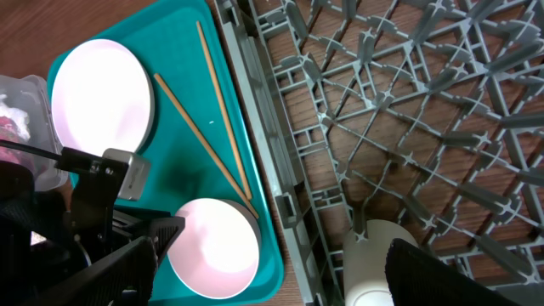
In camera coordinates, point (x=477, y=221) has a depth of 27.1 centimeters.
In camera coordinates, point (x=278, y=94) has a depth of 31.0 centimeters.
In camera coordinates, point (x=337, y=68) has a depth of 29.7 centimeters.
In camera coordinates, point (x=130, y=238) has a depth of 24.5 centimeters.
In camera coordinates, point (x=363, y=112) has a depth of 29.8 centimeters.
